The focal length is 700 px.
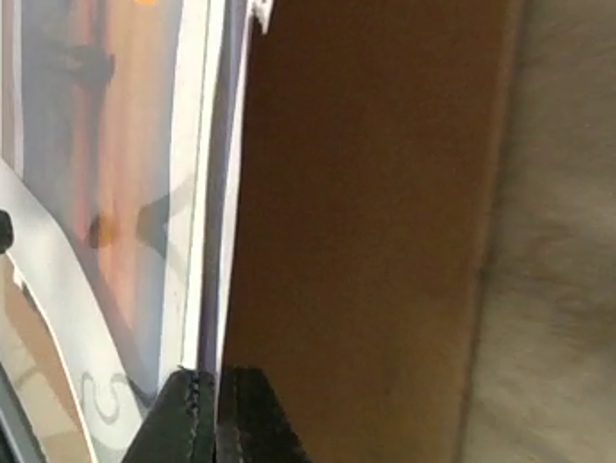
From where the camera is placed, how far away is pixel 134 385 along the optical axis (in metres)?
0.23

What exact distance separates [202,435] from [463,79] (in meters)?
0.07

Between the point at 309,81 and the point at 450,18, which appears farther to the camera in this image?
the point at 309,81

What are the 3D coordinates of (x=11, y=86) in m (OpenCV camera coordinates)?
(-0.150, -0.073, 0.334)

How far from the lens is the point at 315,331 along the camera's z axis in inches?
5.71

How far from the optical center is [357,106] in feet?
0.43

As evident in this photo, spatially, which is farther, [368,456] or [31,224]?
[31,224]

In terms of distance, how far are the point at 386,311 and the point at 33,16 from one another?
0.780 feet

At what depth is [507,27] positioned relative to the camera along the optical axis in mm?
107

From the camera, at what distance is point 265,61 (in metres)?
0.14

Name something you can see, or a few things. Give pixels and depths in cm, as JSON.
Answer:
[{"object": "brown backing board", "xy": [391, 97], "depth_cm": 12.6}]

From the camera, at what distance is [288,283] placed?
0.15 metres

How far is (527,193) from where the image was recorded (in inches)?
4.24

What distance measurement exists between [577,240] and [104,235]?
0.17 m

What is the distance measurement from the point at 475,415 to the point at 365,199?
4.1cm

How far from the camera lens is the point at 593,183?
10.0 centimetres

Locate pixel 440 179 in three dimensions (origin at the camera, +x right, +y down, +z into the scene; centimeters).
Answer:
(2.2, -0.9, 12.1)

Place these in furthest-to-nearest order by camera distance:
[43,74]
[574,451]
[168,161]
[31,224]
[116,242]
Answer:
[31,224] > [43,74] > [116,242] > [168,161] > [574,451]
